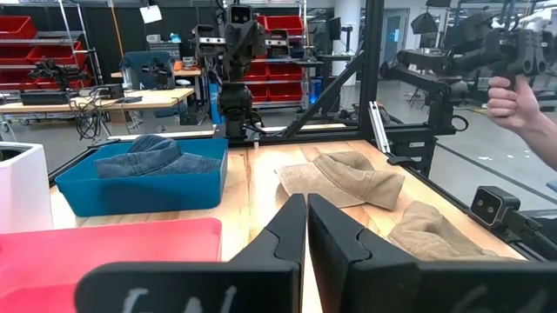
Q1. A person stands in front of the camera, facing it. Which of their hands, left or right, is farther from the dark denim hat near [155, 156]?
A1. left

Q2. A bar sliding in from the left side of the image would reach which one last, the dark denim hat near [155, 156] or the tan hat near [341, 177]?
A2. the tan hat

